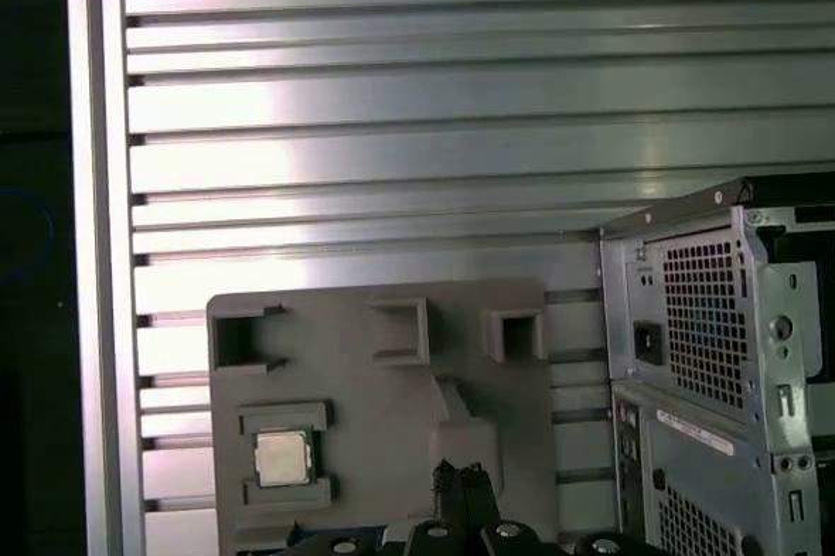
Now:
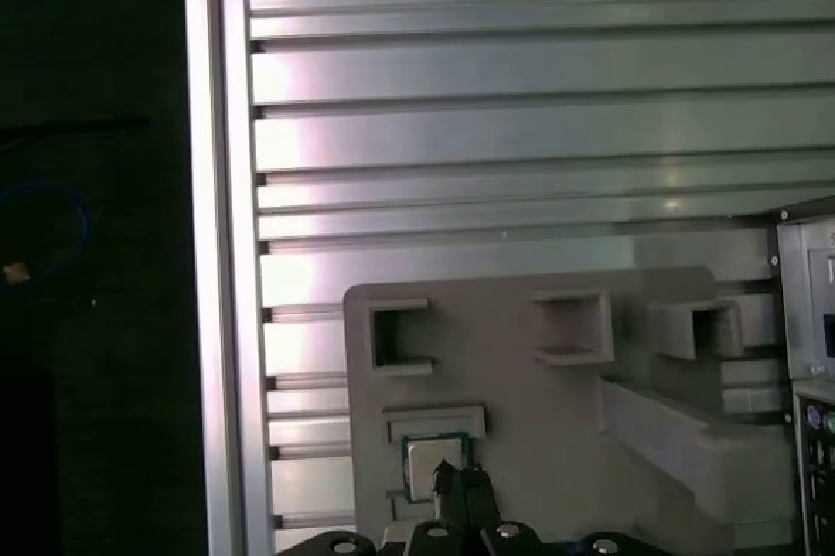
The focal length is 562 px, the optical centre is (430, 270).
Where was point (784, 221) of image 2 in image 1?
[604, 236]
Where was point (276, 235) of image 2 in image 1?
[151, 250]
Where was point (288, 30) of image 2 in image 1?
[161, 66]
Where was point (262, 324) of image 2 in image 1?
[136, 330]
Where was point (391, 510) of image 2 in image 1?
[243, 494]
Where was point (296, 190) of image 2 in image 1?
[168, 209]
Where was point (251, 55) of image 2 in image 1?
[127, 89]
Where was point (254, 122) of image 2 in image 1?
[130, 149]
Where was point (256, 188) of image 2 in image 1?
[132, 208]
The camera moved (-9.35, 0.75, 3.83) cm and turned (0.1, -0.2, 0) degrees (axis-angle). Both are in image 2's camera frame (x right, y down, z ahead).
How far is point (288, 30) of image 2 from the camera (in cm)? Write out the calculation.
Match in image 1: (161, 66)
Lens distortion: small
Without the rotation = (161, 66) rotated by (-0.1, 0.2, 0) degrees = (164, 67)
Shift in x = 164 − 288 = -124 px
Pixels from centre = 164 − 430 = -266 px
Depth = (focal length × move right − pixels from centre × move ahead) ÷ shift = (562 × (-9.35) − (-266) × 3.83) ÷ (-124) = (-5254.7 − (-1018.78)) ÷ (-124) = -4235.92 ÷ (-124) = 34.2 cm
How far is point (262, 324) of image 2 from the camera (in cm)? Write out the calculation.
Match in image 1: (136, 330)
Lens distortion: small
Without the rotation = (136, 330) rotated by (-0.1, 0.2, 0) degrees = (138, 331)
Shift in x = 138 − 262 = -124 px
Pixels from centre = 138 − 430 = -292 px
Depth = (focal length × move right − pixels from centre × move ahead) ÷ shift = (562 × (-9.35) − (-292) × 3.83) ÷ (-124) = (-5254.7 − (-1118.36)) ÷ (-124) = -4136.34 ÷ (-124) = 33.4 cm
